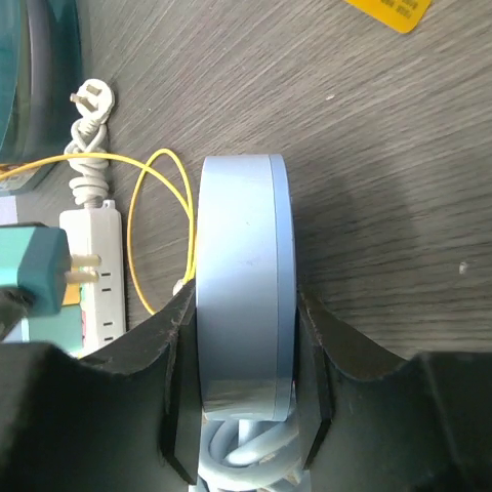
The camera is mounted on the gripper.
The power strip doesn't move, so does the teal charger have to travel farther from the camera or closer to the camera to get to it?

farther

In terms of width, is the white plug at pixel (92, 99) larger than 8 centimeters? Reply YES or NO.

NO

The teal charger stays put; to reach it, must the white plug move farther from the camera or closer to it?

closer

